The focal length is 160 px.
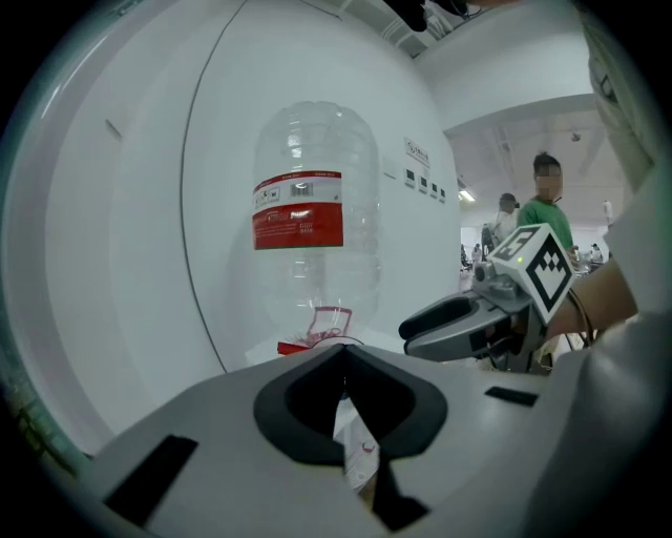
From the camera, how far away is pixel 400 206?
699 millimetres

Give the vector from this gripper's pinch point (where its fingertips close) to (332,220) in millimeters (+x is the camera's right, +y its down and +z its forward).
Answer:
(-14, -114, 86)

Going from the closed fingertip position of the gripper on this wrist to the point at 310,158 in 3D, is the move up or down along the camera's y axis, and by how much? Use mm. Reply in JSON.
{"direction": "up", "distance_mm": 200}

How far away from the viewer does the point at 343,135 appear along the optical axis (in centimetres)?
19.5

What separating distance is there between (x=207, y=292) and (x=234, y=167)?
0.346 m

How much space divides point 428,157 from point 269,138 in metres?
1.088

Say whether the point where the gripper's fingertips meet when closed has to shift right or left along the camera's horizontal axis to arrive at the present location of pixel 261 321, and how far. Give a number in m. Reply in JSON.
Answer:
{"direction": "left", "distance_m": 0.227}

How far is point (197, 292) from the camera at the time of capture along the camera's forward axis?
33.0 cm

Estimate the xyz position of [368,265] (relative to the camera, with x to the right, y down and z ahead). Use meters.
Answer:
(0.049, -0.004, 0.248)

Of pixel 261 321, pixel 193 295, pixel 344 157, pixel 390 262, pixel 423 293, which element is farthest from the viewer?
pixel 423 293

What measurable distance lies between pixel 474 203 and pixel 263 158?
20.465ft

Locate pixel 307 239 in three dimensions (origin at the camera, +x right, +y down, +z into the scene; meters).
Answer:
(-0.038, -0.036, 0.194)

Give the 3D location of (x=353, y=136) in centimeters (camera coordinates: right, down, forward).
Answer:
(2.5, -20.4, 20.3)

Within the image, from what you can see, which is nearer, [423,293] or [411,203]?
[411,203]

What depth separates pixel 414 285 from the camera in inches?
31.45

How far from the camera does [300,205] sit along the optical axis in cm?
18.9

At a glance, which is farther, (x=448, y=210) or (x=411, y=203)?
(x=448, y=210)

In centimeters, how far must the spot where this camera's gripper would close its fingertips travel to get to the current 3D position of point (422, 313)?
12.5

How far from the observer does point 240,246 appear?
38.5 cm

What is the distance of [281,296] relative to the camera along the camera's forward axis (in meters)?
0.231

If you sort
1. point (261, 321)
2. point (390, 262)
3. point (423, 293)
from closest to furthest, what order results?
point (261, 321), point (390, 262), point (423, 293)

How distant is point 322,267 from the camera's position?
0.207 meters

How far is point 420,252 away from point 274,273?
2.647 ft

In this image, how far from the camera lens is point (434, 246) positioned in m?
0.887

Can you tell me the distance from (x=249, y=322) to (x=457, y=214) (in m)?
1.521

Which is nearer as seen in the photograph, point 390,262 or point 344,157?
point 344,157

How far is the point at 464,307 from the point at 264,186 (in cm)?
31.1
